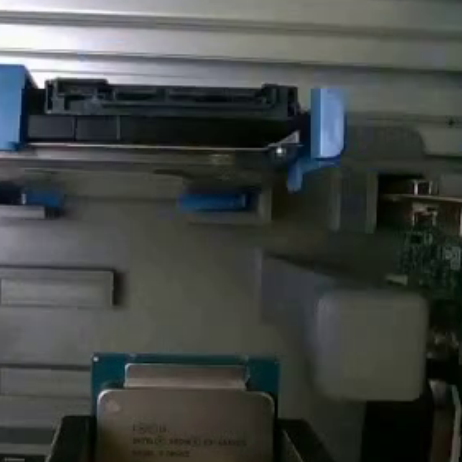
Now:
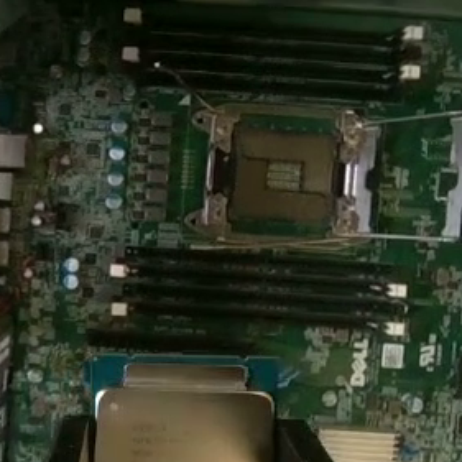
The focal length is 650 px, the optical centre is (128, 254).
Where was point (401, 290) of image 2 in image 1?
out of view
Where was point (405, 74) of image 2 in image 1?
out of view
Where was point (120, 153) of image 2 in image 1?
out of view
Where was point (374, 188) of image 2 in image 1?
out of view
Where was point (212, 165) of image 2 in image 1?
out of view
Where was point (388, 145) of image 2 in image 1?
out of view
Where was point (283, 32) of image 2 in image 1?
out of view
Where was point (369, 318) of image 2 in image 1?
out of view
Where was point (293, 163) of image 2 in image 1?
out of view
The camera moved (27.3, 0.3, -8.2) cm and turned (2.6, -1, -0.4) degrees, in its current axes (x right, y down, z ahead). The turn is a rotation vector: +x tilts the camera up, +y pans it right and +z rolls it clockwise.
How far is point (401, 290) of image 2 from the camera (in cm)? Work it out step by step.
Match in image 1: out of view, so can't triangulate
Estimated depth ≈ 34.1 cm
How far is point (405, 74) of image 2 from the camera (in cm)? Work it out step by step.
Match in image 1: out of view, so can't triangulate
Estimated depth ≈ 33.8 cm
